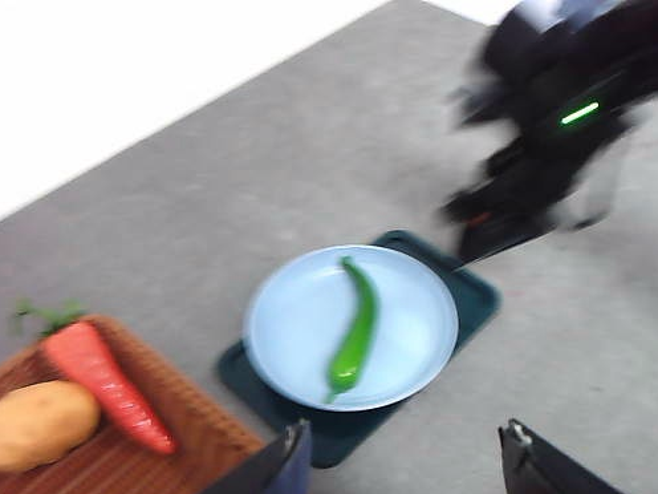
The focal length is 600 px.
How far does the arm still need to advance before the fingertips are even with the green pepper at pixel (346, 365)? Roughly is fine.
0.40 metres.
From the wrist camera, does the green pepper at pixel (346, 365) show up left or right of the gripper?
Left.
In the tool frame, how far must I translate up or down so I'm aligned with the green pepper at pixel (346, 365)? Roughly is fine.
Down 0.16 metres.
